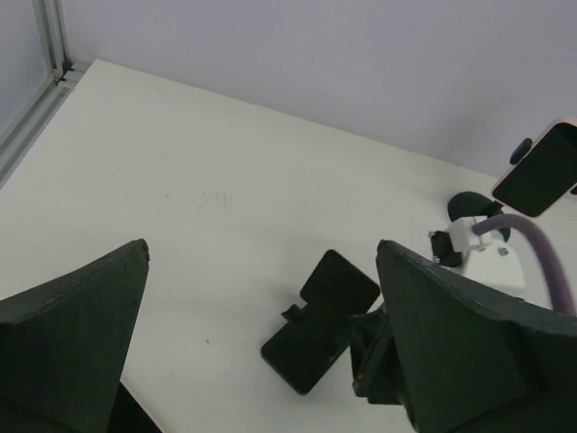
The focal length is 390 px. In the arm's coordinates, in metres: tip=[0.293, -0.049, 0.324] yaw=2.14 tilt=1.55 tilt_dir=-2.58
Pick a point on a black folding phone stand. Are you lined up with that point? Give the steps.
Black folding phone stand: pixel (328, 321)
Spot straight below the gripper: (190, 404)
Gap right in the picture ~ 0.126 m
Gap up in the picture ~ 0.071 m
Picture right, in the arm's axes = (cos(yaw), sin(yaw)) = (cos(2.14), sin(2.14)) = (-0.539, 0.842)
Picture up, in the arm's axes = (-sin(yaw), cos(yaw)) = (-0.842, -0.539)
Move = gap right * picture right + gap up * picture up = 0.126 * (-0.539, 0.842) + 0.071 * (-0.842, -0.539) = (-0.128, 0.068) m
New position = tip + move = (0.293, -0.049) + (-0.128, 0.068) = (0.165, 0.019) m
Distance to move = sqrt((-0.128)**2 + 0.068**2) = 0.145 m
Lined up (within 0.02 m)? 0.145 >= 0.02, so no
